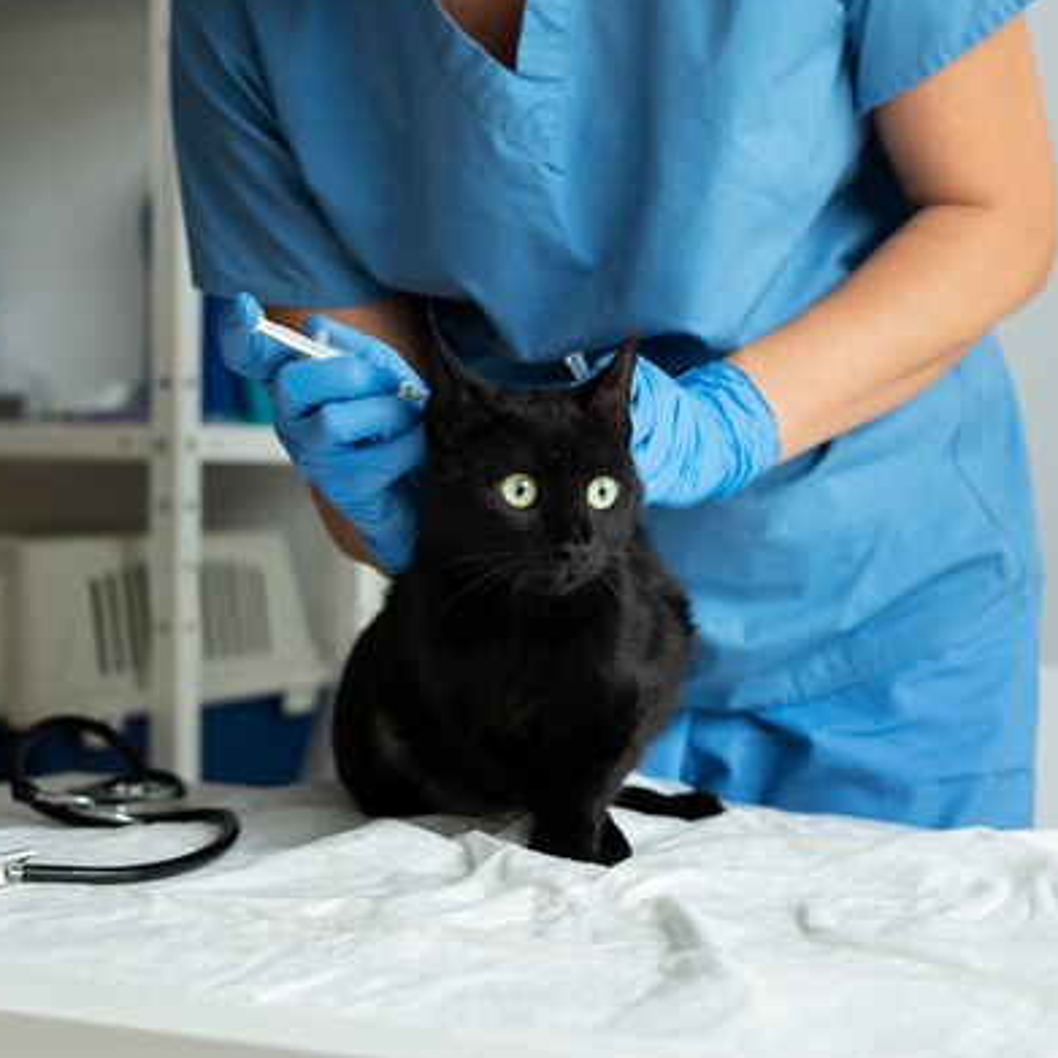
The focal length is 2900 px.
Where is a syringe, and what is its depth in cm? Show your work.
Pixel: (323, 353)
Edges: (258, 323), (426, 399)
Span in pixels = √((426 - 258)² + (399 - 323)²) = 184 px
Actual span ≈ 9.9 cm
Distance = focal length × actual span / span in pixels = 2900 × 9.9 / 184 = 156.0 cm
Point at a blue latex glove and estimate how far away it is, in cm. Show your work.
Pixel: (342, 423)
Edges: (250, 296), (412, 553)
Span in pixels = √((412 - 250)² + (553 - 296)²) = 304 px
Actual span ≈ 16.7 cm
Distance = focal length × actual span / span in pixels = 2900 × 16.7 / 304 = 159.3 cm
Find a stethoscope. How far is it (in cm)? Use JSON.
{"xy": [96, 813], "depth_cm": 166.2}
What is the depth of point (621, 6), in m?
1.711
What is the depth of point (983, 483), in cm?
187.8
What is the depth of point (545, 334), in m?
1.762
